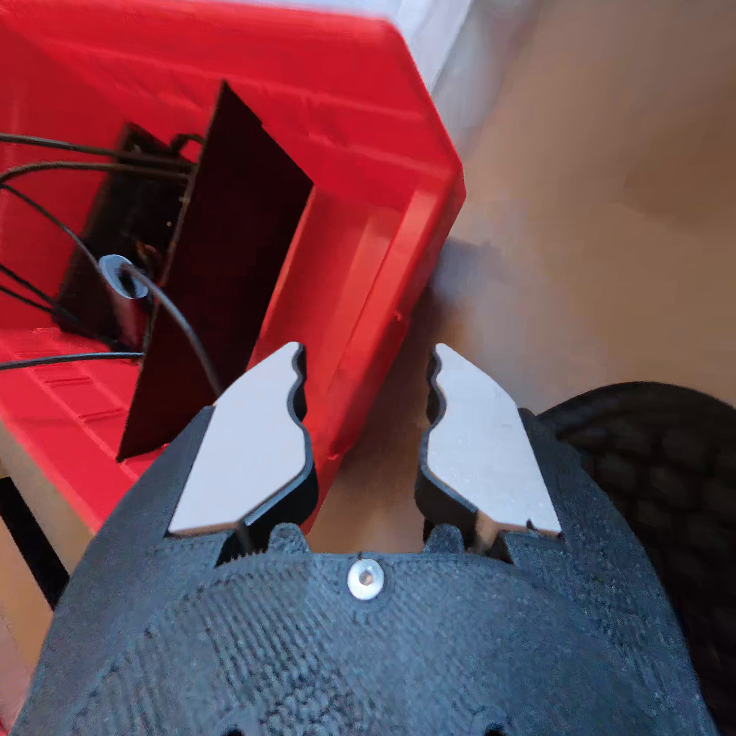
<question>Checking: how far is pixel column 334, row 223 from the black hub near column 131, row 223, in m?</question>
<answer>0.161</answer>
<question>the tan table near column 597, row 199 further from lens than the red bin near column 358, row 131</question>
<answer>Yes</answer>
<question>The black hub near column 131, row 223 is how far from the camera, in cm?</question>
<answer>23.1</answer>
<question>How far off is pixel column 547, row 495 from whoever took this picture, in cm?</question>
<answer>6.7</answer>
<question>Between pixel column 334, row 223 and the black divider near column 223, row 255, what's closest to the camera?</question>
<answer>black divider near column 223, row 255</answer>
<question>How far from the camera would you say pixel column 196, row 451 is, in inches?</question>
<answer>3.0</answer>
